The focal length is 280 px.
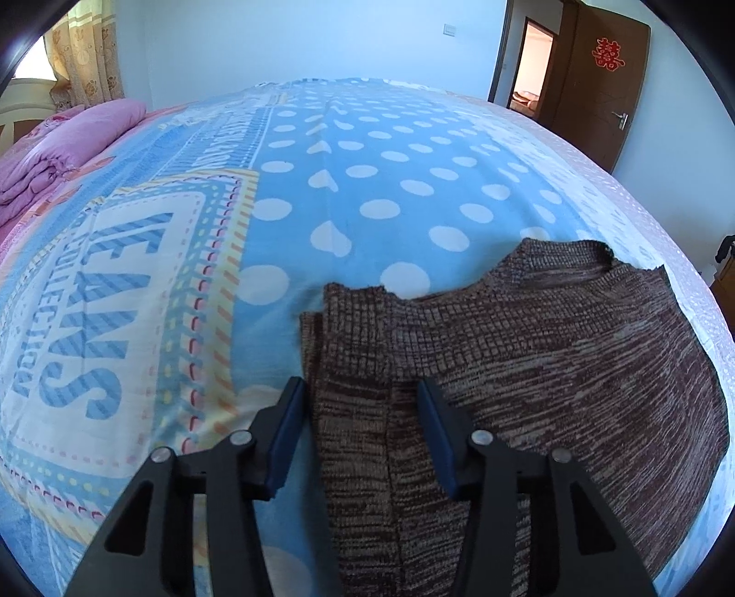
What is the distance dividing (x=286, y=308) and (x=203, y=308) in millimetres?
47

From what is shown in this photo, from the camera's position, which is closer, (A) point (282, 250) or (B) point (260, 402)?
(B) point (260, 402)

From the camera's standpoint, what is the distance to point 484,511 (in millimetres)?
46

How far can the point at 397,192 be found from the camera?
227 millimetres

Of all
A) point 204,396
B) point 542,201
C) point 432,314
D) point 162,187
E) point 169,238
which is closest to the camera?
point 204,396

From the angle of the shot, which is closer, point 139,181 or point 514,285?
point 514,285

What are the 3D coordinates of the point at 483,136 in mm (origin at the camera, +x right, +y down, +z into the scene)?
(220, -311, 387)

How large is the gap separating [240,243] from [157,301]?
6.6 centimetres

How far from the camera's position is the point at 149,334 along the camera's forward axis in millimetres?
121

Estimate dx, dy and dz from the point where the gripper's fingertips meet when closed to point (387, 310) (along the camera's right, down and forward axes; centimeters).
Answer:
(1.4, -3.6, 0.2)

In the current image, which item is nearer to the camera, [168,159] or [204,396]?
[204,396]

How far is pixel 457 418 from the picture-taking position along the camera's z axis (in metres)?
0.083

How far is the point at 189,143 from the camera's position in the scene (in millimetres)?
296

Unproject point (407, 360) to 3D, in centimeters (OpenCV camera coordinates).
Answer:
(2.1, 2.1, 12.1)

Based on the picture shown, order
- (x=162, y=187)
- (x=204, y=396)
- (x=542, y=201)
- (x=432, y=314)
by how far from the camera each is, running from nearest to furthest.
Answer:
(x=204, y=396) < (x=432, y=314) < (x=162, y=187) < (x=542, y=201)

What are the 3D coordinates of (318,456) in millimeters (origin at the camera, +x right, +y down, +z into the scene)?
(-16, 55, 98)

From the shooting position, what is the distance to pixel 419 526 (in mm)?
79

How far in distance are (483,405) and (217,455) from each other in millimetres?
106

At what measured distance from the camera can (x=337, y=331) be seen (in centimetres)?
12.2

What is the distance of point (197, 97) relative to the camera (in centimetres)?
120.9

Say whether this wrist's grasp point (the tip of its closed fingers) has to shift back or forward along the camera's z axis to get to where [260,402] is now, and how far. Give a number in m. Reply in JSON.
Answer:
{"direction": "back", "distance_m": 0.021}

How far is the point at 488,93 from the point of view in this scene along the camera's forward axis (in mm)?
1500

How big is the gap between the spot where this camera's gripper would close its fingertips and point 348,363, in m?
0.021

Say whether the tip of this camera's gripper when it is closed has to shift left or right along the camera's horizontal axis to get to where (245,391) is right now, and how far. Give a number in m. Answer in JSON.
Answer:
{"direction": "left", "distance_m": 0.049}

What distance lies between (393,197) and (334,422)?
0.614 feet

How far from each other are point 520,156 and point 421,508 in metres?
0.478

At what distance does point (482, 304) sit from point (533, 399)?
0.197ft
